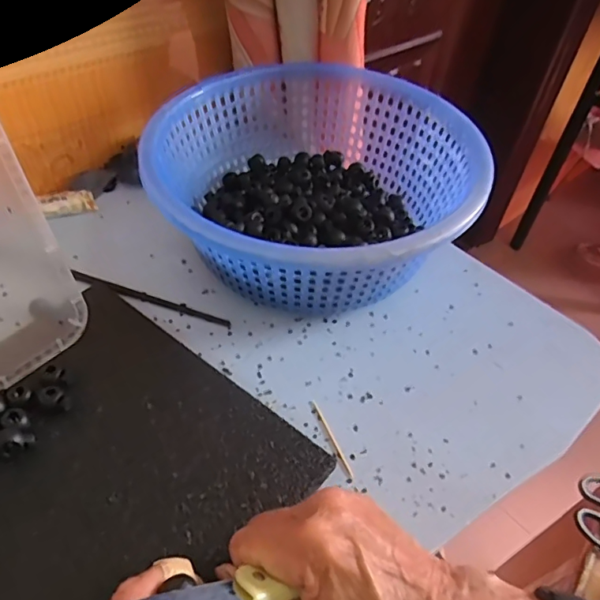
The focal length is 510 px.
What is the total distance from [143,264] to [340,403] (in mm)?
221

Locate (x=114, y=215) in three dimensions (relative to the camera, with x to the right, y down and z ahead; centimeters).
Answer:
(-18.4, -8.4, 50.8)

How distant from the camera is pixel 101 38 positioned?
1.579 feet

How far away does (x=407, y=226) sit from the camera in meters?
0.478

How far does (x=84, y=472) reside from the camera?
318 mm

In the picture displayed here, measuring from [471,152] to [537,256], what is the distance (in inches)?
58.37

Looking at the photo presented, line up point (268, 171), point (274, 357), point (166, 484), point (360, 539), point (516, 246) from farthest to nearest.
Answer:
point (516, 246) > point (268, 171) > point (274, 357) > point (166, 484) > point (360, 539)

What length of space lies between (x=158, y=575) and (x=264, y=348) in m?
0.199

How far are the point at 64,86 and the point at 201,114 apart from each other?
0.435ft

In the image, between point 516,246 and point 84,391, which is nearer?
point 84,391

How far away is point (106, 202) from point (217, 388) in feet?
0.864

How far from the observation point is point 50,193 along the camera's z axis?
52.0 centimetres

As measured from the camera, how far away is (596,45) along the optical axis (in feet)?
4.109

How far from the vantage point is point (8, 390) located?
342 millimetres

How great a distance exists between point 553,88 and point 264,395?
131.5 centimetres

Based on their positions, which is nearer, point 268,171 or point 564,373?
point 564,373

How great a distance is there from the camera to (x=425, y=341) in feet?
1.359

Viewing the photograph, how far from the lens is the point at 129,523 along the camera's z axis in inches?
11.78

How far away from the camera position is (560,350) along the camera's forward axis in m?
0.419

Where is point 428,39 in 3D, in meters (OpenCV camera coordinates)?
(0.284, -0.576, 1.136)

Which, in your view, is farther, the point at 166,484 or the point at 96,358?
the point at 96,358

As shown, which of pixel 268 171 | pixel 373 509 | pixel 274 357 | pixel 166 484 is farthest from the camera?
pixel 268 171

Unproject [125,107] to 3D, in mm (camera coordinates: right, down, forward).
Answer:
(-180, -199, 531)
